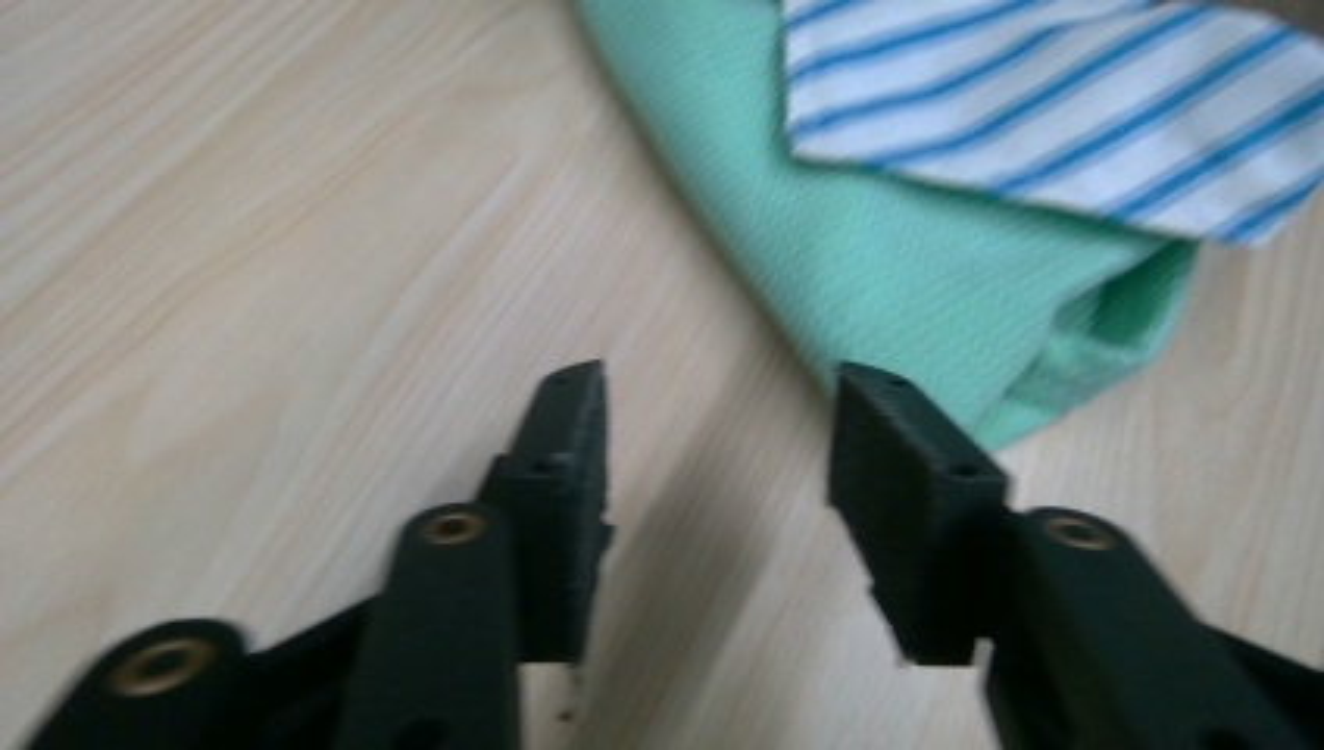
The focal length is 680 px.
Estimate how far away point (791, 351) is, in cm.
14.2
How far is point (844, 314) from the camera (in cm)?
11.8
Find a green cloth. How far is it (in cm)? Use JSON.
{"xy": [919, 282], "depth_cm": 13.2}
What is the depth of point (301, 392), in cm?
12.9
